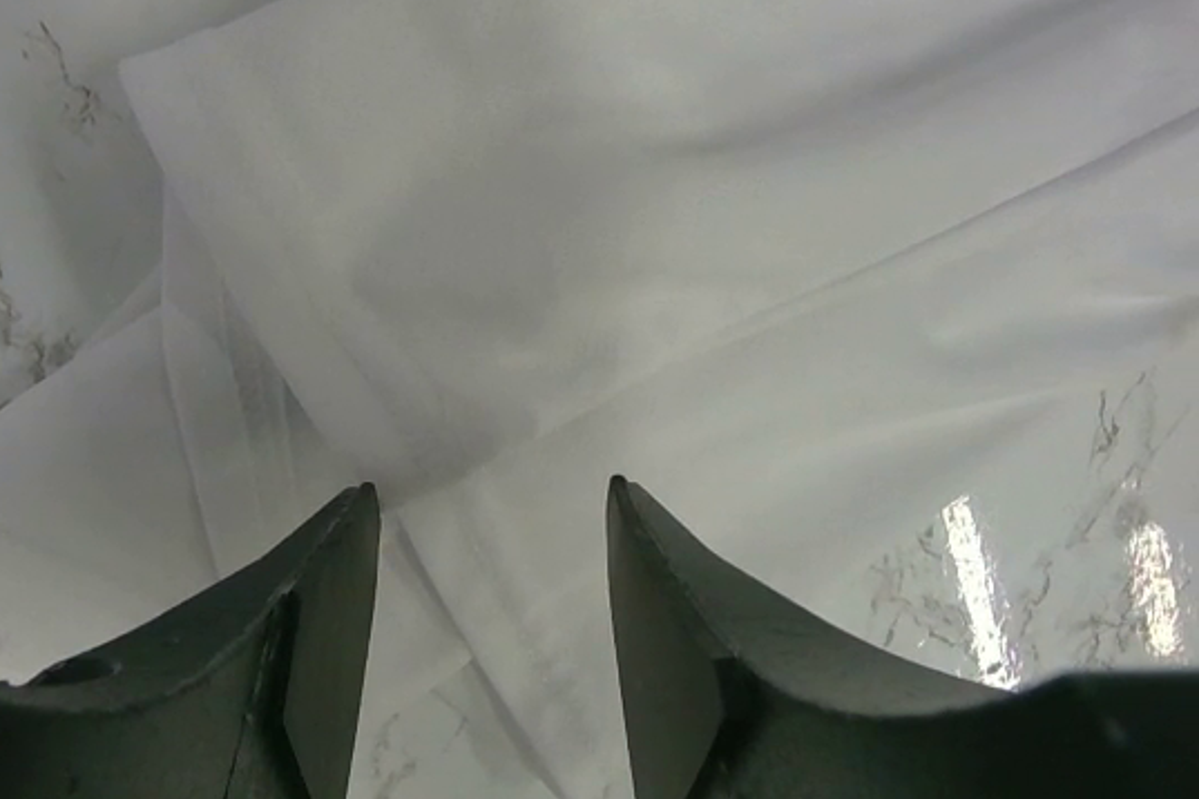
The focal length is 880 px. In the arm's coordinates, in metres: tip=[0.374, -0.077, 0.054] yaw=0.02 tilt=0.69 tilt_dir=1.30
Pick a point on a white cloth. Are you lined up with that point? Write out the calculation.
White cloth: at (492, 179)
Spot straight below the gripper: (449, 448)
Offset right in the image ≈ 0.009 m
Offset up in the image ≈ 0.055 m
Image right, in the arm's axes = (cos(yaw), sin(yaw)) = (cos(0.02), sin(0.02)) = (1.000, 0.020)
Image up, in the arm's axes = (-sin(yaw), cos(yaw)) = (-0.020, 1.000)
Move = offset right · image right + offset up · image up = 0.009 · (1.000, 0.020) + 0.055 · (-0.020, 1.000) = (0.008, 0.055) m
Goal = tip + move = (0.374, -0.077) + (0.008, 0.055) = (0.382, -0.022) m
Length of the move = √(0.008² + 0.055²) = 0.056 m
Lined up (within 0.02 m)? 0.056 ≥ 0.02, so no
